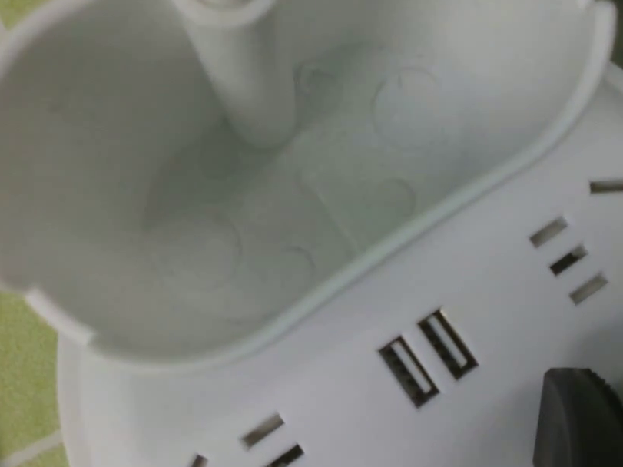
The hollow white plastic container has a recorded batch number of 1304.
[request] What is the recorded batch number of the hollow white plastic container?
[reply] 1304
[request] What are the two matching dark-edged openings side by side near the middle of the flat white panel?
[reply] They appear to be a pair of USB sockets.
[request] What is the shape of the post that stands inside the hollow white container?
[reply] The post is roughly cylindrical.
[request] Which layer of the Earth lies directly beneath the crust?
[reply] The mantle
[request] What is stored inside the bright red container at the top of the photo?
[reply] The container is white rather than red, and nothing but its own post is visible inside it.
[request] Farther one, the spot at pixel <149, 180> or the spot at pixel <1, 352>?
[reply] the spot at pixel <1, 352>
